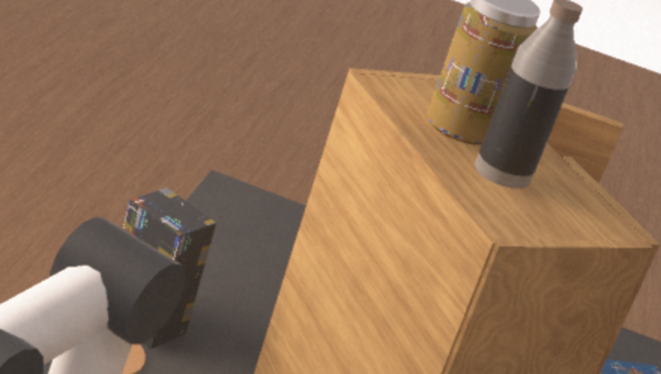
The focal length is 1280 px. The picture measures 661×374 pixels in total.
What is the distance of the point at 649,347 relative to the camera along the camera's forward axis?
6.487 feet

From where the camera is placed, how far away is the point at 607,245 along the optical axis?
4.093 feet

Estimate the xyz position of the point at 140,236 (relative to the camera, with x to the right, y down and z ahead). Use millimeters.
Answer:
(-236, 62, 1594)

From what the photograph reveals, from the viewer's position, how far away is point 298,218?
2.019 m

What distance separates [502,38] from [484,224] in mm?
205

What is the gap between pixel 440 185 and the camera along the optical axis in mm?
1269

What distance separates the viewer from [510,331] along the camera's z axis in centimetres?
125.6

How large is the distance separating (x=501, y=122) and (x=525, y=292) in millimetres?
171

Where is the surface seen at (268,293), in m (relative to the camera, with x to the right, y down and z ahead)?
(-0.088, 0.150, 1.815)

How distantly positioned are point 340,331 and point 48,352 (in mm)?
440

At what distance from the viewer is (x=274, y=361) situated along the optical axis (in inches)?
62.87

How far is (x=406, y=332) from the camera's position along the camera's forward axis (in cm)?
132.0

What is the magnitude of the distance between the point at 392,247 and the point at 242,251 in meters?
0.578

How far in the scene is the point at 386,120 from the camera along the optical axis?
4.482ft
